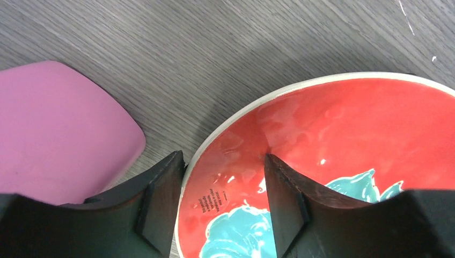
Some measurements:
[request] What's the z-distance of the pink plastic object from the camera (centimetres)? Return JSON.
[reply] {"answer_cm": 11.2}
